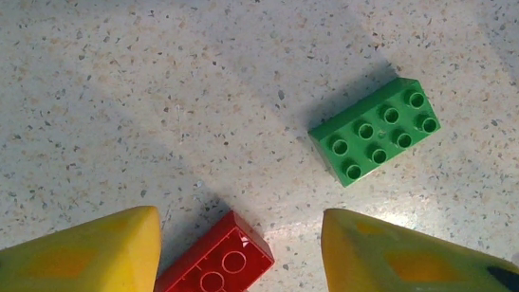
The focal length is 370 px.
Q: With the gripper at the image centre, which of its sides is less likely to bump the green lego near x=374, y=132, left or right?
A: Left
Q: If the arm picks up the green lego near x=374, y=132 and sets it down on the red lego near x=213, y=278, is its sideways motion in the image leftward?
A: Yes
